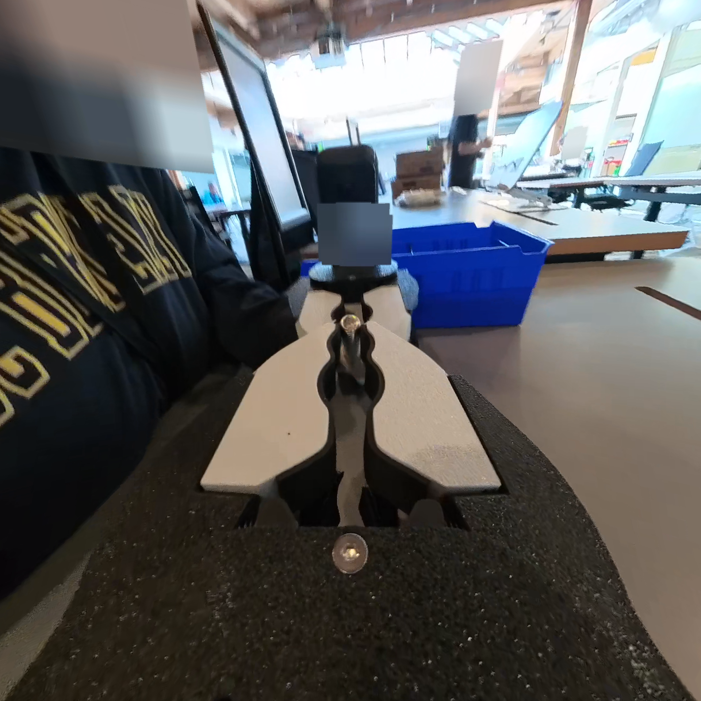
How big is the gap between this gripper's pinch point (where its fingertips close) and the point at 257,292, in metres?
0.245

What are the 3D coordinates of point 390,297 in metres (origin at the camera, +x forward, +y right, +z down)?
(0.203, 0.028, -0.037)

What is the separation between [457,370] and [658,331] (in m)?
0.244

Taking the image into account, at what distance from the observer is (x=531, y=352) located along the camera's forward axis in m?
0.322

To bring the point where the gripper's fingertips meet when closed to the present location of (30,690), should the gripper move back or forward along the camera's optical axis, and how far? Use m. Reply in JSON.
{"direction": "back", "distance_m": 0.104}

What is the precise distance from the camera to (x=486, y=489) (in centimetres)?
6.2

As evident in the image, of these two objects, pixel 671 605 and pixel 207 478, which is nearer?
pixel 207 478

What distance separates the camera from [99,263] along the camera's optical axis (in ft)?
0.764

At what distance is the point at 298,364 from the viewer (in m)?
0.098

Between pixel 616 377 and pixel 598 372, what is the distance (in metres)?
0.014

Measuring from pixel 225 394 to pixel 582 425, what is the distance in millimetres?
263

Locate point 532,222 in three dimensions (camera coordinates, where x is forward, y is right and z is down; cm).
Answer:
(77.5, 47.9, -33.7)

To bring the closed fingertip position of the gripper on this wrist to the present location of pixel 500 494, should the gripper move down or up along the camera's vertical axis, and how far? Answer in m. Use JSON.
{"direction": "down", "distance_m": 0.040}

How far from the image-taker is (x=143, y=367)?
230 millimetres

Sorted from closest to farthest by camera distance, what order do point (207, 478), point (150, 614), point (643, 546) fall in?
1. point (150, 614)
2. point (207, 478)
3. point (643, 546)

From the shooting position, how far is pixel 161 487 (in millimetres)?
62

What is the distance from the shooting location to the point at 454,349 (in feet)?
1.131

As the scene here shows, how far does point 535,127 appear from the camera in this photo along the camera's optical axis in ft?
2.911

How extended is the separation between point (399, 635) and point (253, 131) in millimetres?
664

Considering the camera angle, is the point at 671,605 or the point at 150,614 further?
the point at 671,605

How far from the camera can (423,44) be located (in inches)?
186.26

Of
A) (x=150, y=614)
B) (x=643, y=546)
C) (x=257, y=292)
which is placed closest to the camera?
(x=150, y=614)

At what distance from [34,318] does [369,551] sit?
225 mm

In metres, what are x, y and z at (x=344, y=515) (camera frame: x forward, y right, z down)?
(0.184, -0.004, 0.103)

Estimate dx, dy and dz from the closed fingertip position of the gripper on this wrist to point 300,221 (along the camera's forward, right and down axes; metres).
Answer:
(0.528, -0.113, -0.284)

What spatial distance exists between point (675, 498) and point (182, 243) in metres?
0.459

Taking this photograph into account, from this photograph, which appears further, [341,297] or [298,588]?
[341,297]
